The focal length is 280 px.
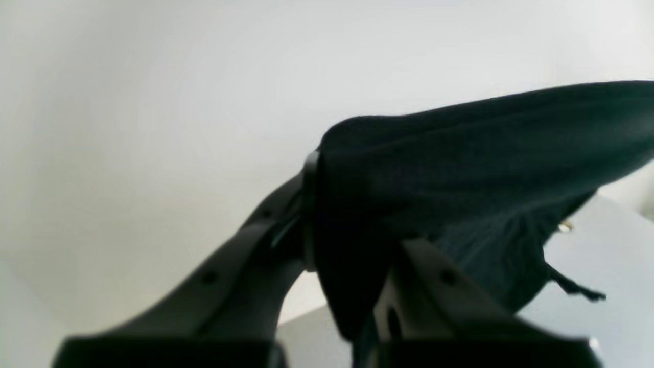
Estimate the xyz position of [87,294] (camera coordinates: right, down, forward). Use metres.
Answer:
(-0.455, 0.200, 0.507)

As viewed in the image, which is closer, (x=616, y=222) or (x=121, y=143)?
(x=121, y=143)

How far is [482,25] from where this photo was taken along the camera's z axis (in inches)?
20.66

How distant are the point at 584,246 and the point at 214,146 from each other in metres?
0.95

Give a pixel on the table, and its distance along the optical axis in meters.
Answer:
[608, 256], 0.706 meters

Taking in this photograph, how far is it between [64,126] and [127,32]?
0.531 feet

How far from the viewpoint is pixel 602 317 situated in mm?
595

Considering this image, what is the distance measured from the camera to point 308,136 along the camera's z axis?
19.71 inches

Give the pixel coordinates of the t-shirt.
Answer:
[460, 168]

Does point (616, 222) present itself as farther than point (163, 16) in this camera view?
Yes

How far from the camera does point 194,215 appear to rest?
50.7 centimetres

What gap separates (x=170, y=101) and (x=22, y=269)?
1.257 feet

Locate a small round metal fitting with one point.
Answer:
(564, 225)

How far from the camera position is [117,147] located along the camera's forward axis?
1.382ft

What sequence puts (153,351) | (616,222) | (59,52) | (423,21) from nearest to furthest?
(153,351) < (59,52) < (423,21) < (616,222)

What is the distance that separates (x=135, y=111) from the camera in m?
0.41

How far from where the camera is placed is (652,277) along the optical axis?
0.64m

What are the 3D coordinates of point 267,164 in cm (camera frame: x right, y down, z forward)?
(-11.6, -4.1, 50.1)

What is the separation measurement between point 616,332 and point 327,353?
2.036ft

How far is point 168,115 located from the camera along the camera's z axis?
0.42 metres
